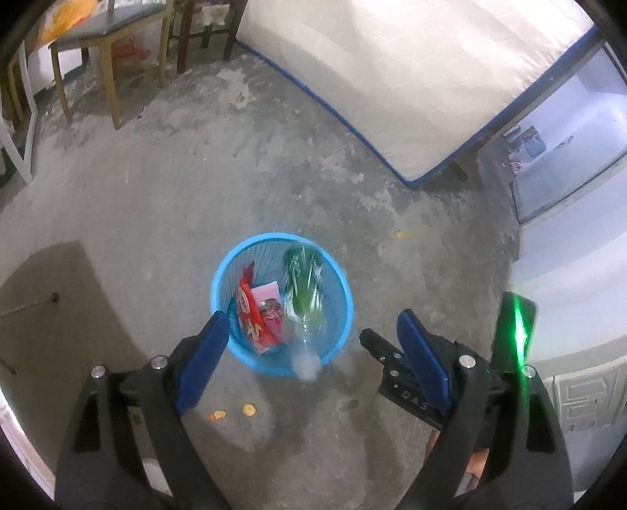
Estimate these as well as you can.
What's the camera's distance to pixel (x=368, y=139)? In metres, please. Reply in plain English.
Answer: From the viewpoint of this photo, pixel (x=368, y=139) is 0.967 m away.
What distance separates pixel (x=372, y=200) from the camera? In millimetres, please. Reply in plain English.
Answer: From the lens, pixel (x=372, y=200) is about 863 mm away.
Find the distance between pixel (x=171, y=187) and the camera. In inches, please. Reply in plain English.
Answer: From the viewpoint of this photo, pixel (x=171, y=187) is 23.1 in away.
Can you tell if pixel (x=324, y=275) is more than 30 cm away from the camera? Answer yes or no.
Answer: Yes
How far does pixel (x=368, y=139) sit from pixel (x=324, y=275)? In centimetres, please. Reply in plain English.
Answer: The vector from pixel (x=324, y=275) to pixel (x=368, y=139) has a length of 76.8 cm.
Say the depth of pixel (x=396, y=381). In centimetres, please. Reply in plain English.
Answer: From the lens, pixel (x=396, y=381) is about 14.3 cm away.
